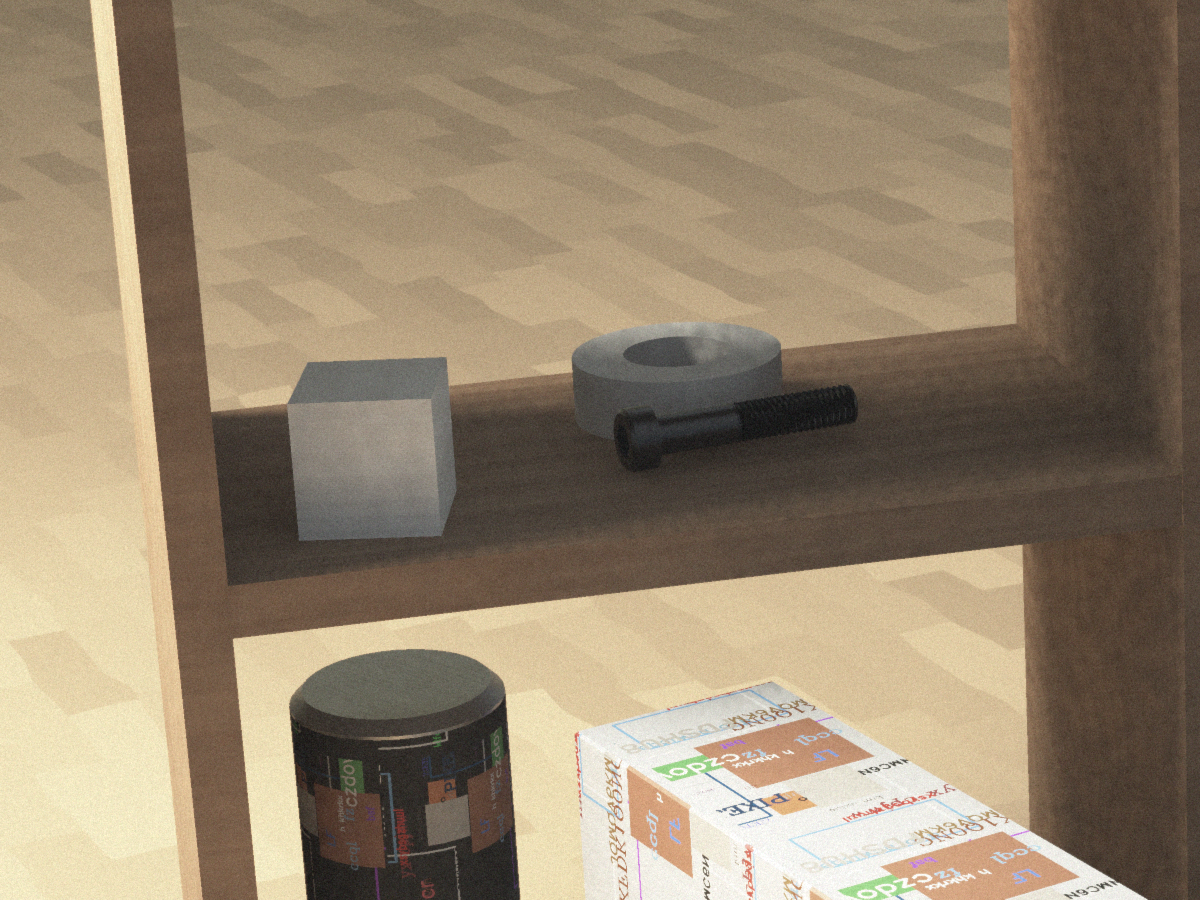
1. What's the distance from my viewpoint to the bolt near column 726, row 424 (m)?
In this image, the depth of the bolt near column 726, row 424 is roughly 1.07 meters.
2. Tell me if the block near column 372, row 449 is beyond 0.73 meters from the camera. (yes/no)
yes
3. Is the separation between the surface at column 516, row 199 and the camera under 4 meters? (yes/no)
yes
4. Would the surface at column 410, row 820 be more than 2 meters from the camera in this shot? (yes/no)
no
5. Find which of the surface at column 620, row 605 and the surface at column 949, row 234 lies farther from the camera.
Comparing the surface at column 620, row 605 with the surface at column 949, row 234, the object at greater depth is the surface at column 949, row 234.
